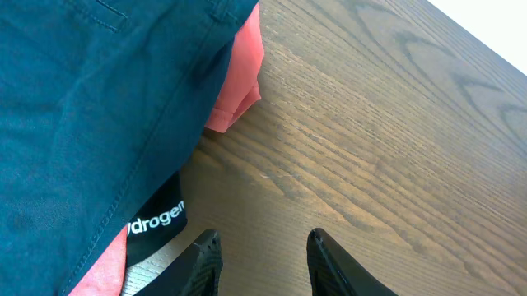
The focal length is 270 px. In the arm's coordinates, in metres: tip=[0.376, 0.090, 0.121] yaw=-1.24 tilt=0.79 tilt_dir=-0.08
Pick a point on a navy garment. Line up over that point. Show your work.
Navy garment: at (114, 64)
Where the gripper would land: (202, 227)
Gap right in the image ~ -0.071 m
Gap up in the image ~ 0.104 m
Image right, in the arm's axes = (cos(yaw), sin(yaw)) = (cos(-1.24), sin(-1.24)) = (0.325, -0.946)
Image up, in the arm's axes = (-sin(yaw), cos(yaw)) = (0.946, 0.325)
Move = gap right * image right + gap up * image up = -0.071 * (0.325, -0.946) + 0.104 * (0.946, 0.325) = (0.075, 0.101) m
Goal = tip + move = (0.376, 0.090) + (0.075, 0.101) = (0.451, 0.191) m
Distance to move = sqrt(0.075**2 + 0.101**2) = 0.126 m
Lined up already (within 0.02 m)? 0.126 >= 0.02, so no
